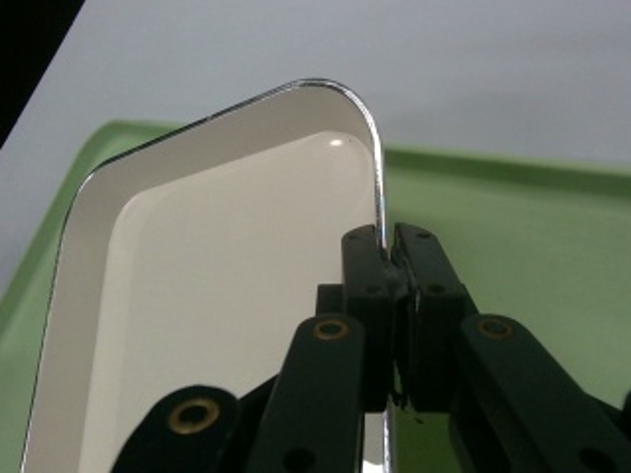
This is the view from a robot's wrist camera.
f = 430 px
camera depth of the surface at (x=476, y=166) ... 5.5 inches
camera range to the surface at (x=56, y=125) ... 15.8 inches
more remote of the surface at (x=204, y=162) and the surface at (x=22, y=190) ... The surface at (x=22, y=190)
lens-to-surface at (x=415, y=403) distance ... 3.0 inches
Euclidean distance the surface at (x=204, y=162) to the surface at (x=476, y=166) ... 4.4 inches
